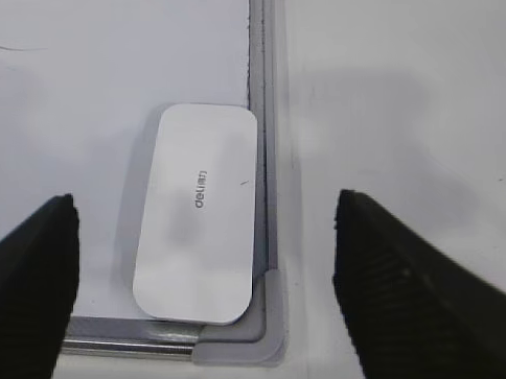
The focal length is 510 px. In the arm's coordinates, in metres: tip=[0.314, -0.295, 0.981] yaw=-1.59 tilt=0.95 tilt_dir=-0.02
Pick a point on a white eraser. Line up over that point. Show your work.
White eraser: pixel (198, 211)
Going straight down, the gripper lands at: (199, 326)
Error right in the image: about 0.000 m
Error up in the image: about 0.058 m
Image right, in the arm's axes = (cos(yaw), sin(yaw)) = (cos(-1.59), sin(-1.59)) = (-0.019, -1.000)
Image up, in the arm's axes = (-sin(yaw), cos(yaw)) = (1.000, -0.019)
Move = error right * image right + error up * image up = 0.000 * (-0.019, -1.000) + 0.058 * (1.000, -0.019) = (0.058, -0.001) m
Goal = tip + move = (0.314, -0.295) + (0.058, -0.001) = (0.372, -0.296) m
Length of the move = sqrt(0.058^2 + (-0.001)^2) = 0.058 m
Lined up already (within 0.02 m)? 0.058 >= 0.02, so no
